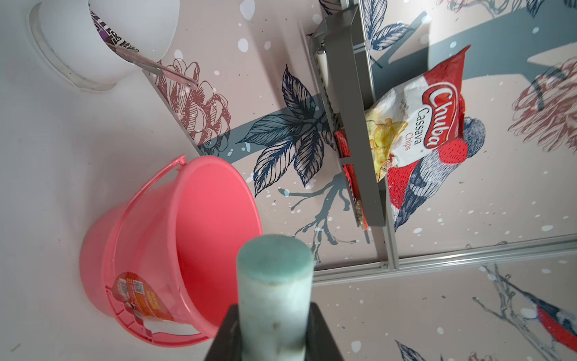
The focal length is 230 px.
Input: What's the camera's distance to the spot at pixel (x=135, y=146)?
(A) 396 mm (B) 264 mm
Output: A
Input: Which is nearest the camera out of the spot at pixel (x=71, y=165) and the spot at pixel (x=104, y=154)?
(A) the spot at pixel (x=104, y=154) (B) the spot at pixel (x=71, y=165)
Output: B
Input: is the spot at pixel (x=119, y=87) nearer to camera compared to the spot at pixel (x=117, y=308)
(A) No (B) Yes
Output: A
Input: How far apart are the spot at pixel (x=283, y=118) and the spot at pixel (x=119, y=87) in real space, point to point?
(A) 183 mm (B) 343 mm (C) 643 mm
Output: B
